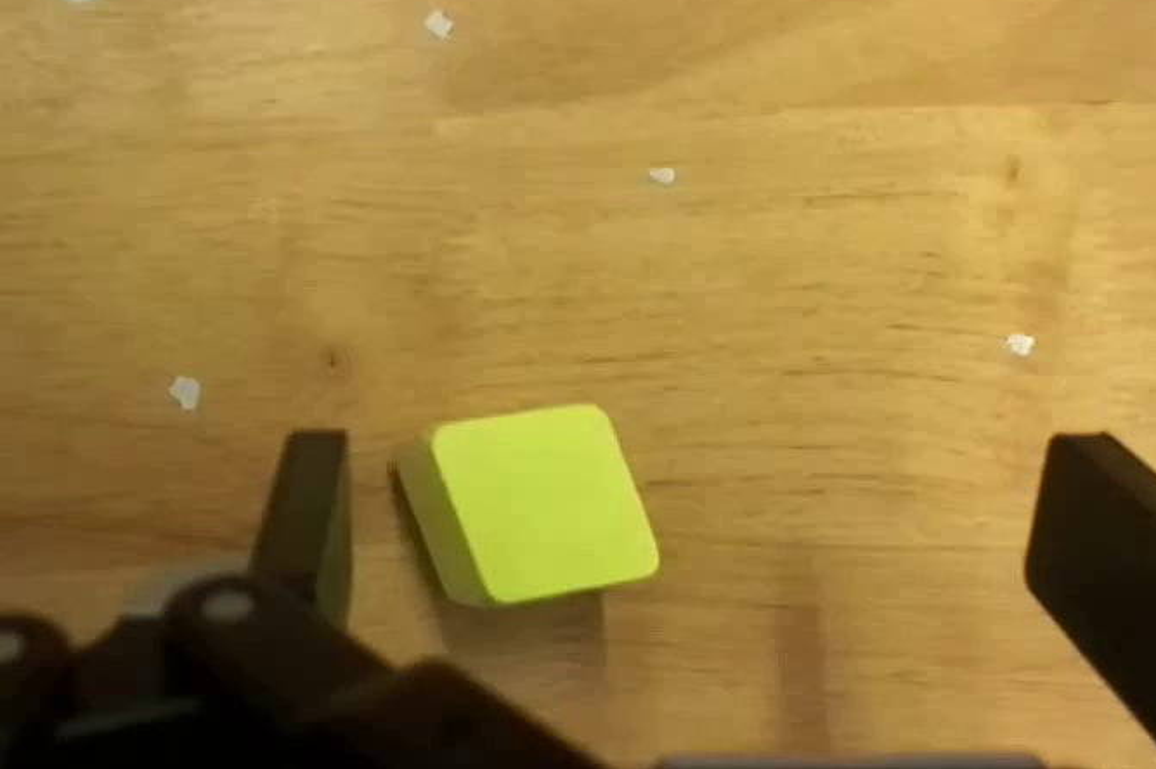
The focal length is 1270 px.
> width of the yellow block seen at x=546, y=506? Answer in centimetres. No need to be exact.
Roughly 4 centimetres
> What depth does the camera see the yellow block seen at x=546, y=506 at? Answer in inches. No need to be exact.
Roughly 8 inches
